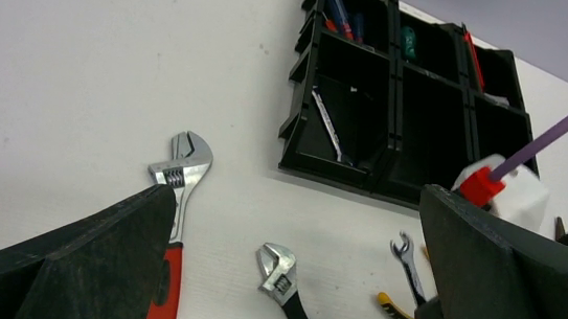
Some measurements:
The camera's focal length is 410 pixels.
Only counting the approach direction, the black-handled wrench @ (275, 257) is forward of the fingertip plane by 102 mm.
The side-to-side move that centers the gripper on the black-handled wrench @ (275, 257) is 33 mm left.
